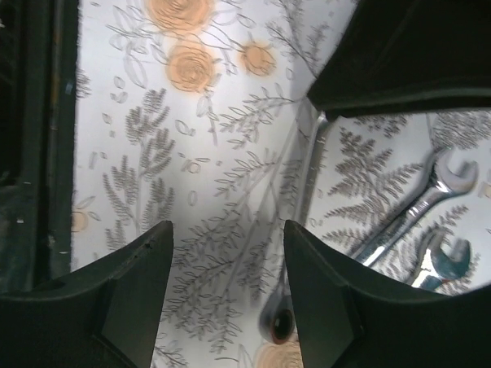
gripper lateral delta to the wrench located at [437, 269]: right 121 millimetres
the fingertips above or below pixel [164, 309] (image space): above
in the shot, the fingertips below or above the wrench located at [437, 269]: above
